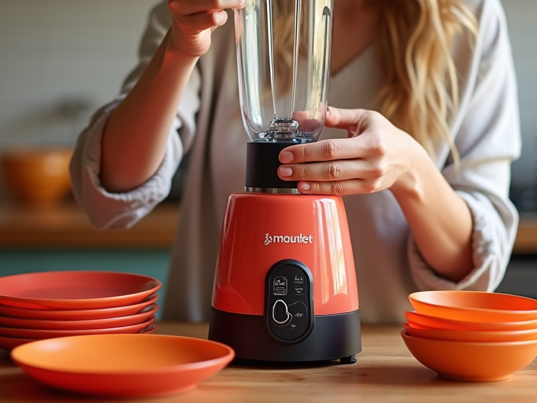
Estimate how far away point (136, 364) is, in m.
0.825
